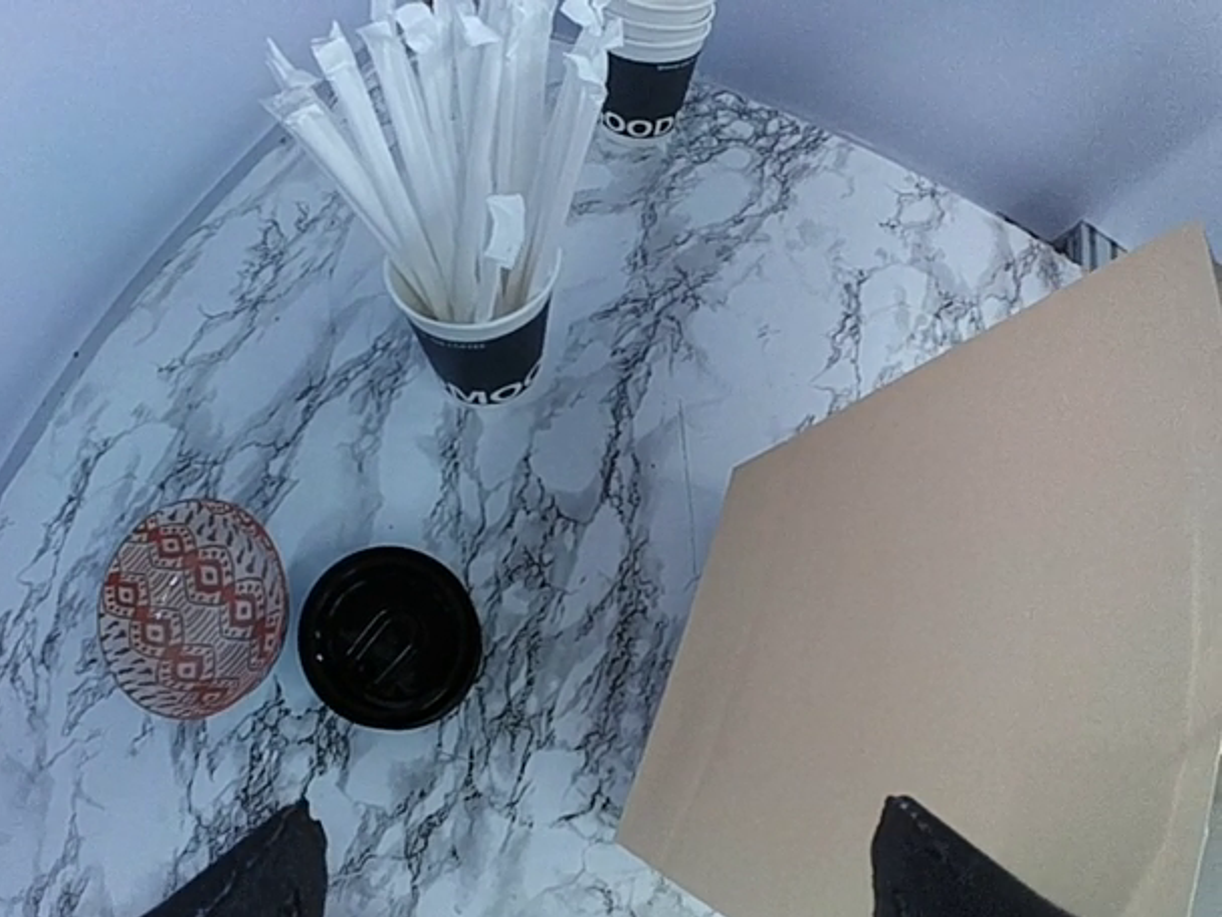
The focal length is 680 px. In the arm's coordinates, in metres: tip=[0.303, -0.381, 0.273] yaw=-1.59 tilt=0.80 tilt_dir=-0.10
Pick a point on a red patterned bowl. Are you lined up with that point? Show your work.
Red patterned bowl: pixel (197, 592)
Going straight down, the gripper lands at: (562, 778)
Error right in the image ≈ -0.215 m
Error up in the image ≈ 0.094 m
Image right, in the arm's axes = (cos(yaw), sin(yaw)) = (cos(-1.59), sin(-1.59)) = (-0.019, -1.000)
Image up, in the arm's axes = (-sin(yaw), cos(yaw)) = (1.000, -0.019)
Move = error right × image right + error up × image up = -0.215 × (-0.019, -1.000) + 0.094 × (1.000, -0.019) = (0.098, 0.213) m
New position = tip + move = (0.303, -0.381) + (0.098, 0.213) = (0.401, -0.168) m
Length of the move = √(0.098² + 0.213²) = 0.234 m
Lined up (within 0.02 m)? 0.234 ≥ 0.02, so no
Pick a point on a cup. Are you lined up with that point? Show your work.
Cup: pixel (487, 362)
Going straight down, the gripper lands at: (562, 778)
Error right in the image ≈ -0.040 m
Error up in the image ≈ 0.206 m
Image right, in the arm's axes = (cos(yaw), sin(yaw)) = (cos(-1.59), sin(-1.59)) = (-0.019, -1.000)
Image up, in the arm's axes = (-sin(yaw), cos(yaw)) = (1.000, -0.019)
Move = error right × image right + error up × image up = -0.040 × (-0.019, -1.000) + 0.206 × (1.000, -0.019) = (0.207, 0.036) m
New position = tip + move = (0.303, -0.381) + (0.207, 0.036) = (0.510, -0.345) m
Length of the move = √(0.207² + 0.036²) = 0.210 m
Lined up (within 0.02 m)? 0.210 ≥ 0.02, so no
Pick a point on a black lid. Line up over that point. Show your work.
Black lid: pixel (388, 628)
Going straight down, the gripper lands at: (562, 778)
Error right in the image ≈ -0.088 m
Error up in the image ≈ 0.075 m
Image right, in the arm's axes = (cos(yaw), sin(yaw)) = (cos(-1.59), sin(-1.59)) = (-0.019, -1.000)
Image up, in the arm's axes = (-sin(yaw), cos(yaw)) = (1.000, -0.019)
Move = error right × image right + error up × image up = -0.088 × (-0.019, -1.000) + 0.075 × (1.000, -0.019) = (0.077, 0.087) m
New position = tip + move = (0.303, -0.381) + (0.077, 0.087) = (0.380, -0.294) m
Length of the move = √(0.077² + 0.087²) = 0.116 m
Lined up to begin with (within 0.02 m)? 0.116 ≥ 0.02, so no
